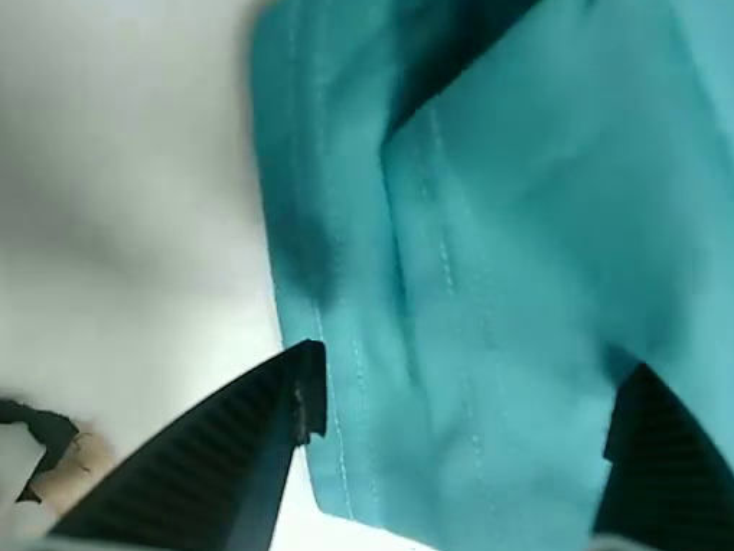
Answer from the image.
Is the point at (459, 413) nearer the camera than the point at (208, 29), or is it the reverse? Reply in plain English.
The point at (208, 29), by the look of it.
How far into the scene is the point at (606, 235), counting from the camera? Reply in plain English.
12.9 cm or so.
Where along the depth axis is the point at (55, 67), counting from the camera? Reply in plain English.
About 11.8 cm from the camera.
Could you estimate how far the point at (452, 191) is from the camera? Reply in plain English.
Roughly 12.5 cm.
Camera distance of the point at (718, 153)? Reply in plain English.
Estimated at 12.1 cm.
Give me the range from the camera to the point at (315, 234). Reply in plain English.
The point at (315, 234) sits about 13.0 cm away.
